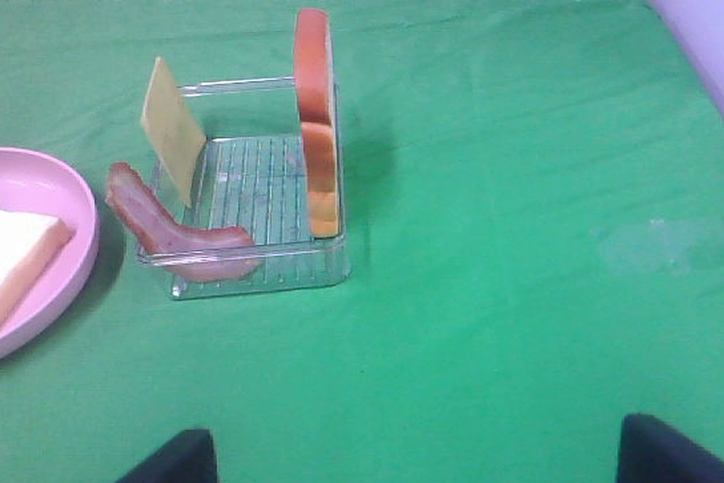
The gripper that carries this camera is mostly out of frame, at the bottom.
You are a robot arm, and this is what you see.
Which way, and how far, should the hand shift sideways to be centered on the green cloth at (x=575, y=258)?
My estimate is 12.5 cm right.
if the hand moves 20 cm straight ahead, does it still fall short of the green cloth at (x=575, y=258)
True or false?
True.
